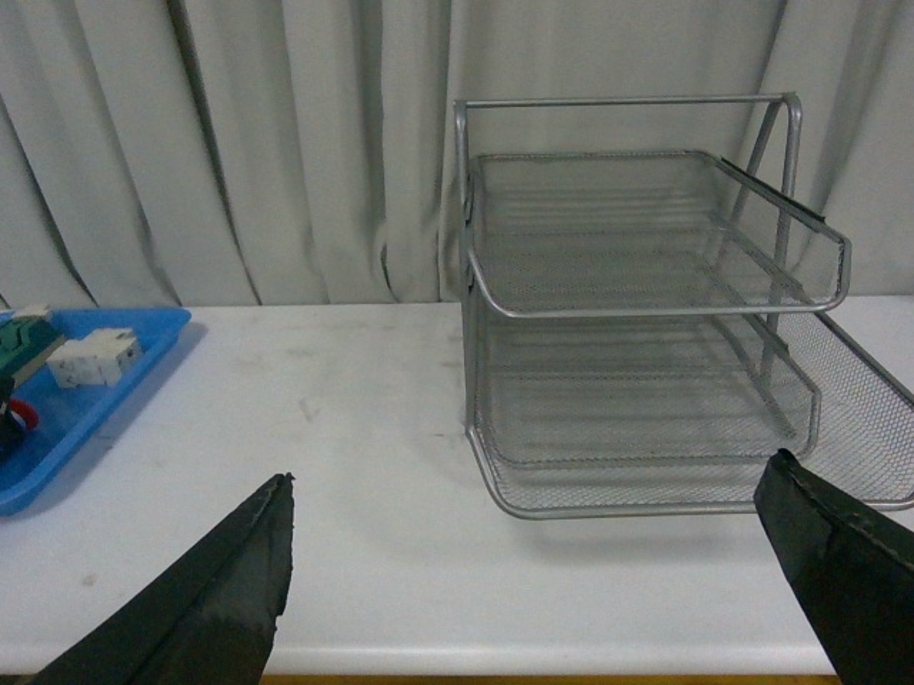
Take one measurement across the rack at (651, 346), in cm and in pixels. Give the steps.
Real size ≈ 23.3 cm
Edges: (463, 311), (842, 298)
Size in pixels = √((842 − 463)² + (311 − 298)²) = 379 px
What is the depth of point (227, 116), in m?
0.593
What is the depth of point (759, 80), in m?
0.575
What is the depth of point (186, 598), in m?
0.069
